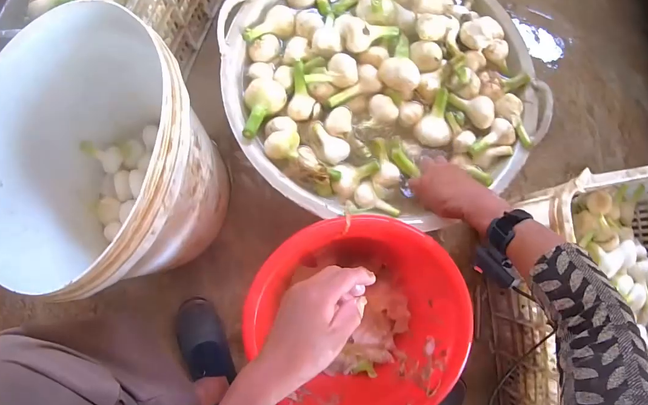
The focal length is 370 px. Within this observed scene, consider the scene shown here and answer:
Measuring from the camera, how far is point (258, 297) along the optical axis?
430 mm

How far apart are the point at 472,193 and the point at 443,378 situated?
250 millimetres

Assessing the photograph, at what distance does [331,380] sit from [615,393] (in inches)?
17.61

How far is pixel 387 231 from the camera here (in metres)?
0.463

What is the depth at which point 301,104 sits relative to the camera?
0.555m

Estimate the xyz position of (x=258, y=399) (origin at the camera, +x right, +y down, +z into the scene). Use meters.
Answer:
(-0.061, 0.169, 0.286)

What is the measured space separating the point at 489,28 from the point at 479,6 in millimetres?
73

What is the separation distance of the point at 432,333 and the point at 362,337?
0.380 ft

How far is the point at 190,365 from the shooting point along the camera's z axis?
23.29 inches

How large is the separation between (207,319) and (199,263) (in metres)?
0.102

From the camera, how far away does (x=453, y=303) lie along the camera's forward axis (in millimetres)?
462

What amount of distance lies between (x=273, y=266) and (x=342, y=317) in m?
0.145

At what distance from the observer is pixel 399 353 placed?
56.9 centimetres

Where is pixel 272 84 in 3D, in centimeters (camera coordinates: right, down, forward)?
(-8.2, -17.9, 54.2)

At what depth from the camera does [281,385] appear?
0.289m

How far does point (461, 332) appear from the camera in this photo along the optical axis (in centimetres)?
44.5

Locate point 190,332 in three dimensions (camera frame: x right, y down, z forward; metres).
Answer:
(-0.244, 0.229, 0.607)

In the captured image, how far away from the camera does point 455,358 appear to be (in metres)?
0.442
